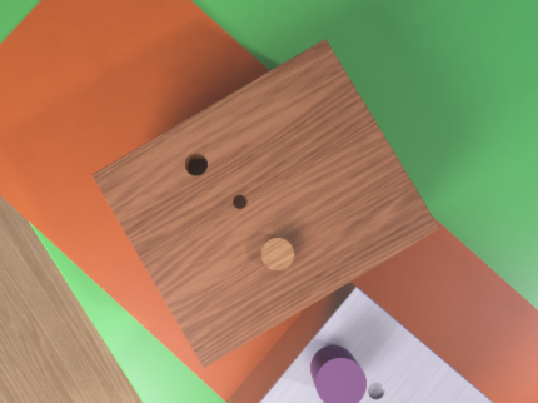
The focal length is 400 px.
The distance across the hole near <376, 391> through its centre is 1 cm.
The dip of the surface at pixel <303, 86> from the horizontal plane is 0°.
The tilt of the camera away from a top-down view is 4°.
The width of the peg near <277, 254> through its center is 2 cm.
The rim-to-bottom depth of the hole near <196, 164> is 2 cm.
